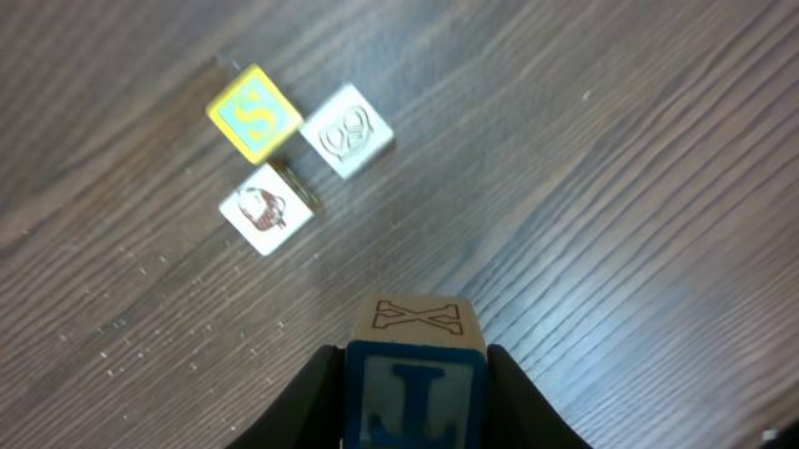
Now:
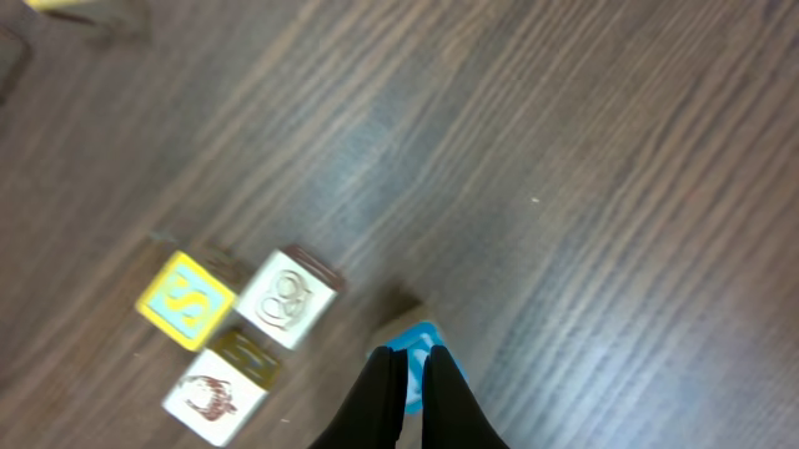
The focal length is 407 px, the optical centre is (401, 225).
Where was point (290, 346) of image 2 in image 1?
[344, 176]
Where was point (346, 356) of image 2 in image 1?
[383, 207]
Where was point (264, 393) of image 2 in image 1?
[313, 216]
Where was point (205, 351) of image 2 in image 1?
[265, 165]
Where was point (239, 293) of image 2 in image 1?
[305, 118]
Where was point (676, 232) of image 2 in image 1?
[703, 152]
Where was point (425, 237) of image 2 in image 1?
[477, 110]
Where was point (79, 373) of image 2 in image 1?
[132, 178]
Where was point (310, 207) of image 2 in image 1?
[375, 59]
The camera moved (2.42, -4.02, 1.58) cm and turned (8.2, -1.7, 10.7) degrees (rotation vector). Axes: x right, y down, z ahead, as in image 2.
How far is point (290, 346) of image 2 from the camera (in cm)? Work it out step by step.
In image 1: (344, 176)
Lens distortion: small
With the camera's turn undone = (344, 176) rotated by (-8.2, 1.7, -10.7) degrees = (354, 244)
Parallax in y = 244 − 346 = -102 px
Pixels from centre = 244 − 225 = 19 px
Depth = (focal length × move down − pixels from centre × move ahead) / parallax = (407 × (-4.02) − 19 × 1.58) / (-102) = (-1636.14 − 30.02) / (-102) = -1666.16 / (-102) = 16.3 cm
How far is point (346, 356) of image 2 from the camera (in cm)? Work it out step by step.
In image 1: (383, 207)
Lens distortion: small
With the camera's turn undone = (383, 207) rotated by (-8.2, 1.7, -10.7) degrees = (397, 268)
Parallax in y = 268 − 356 = -88 px
Pixels from centre = 268 − 225 = 43 px
Depth = (focal length × move down − pixels from centre × move ahead) / parallax = (407 × (-4.02) − 43 × 1.58) / (-88) = (-1636.14 − 67.94) / (-88) = -1704.08 / (-88) = 19.4 cm
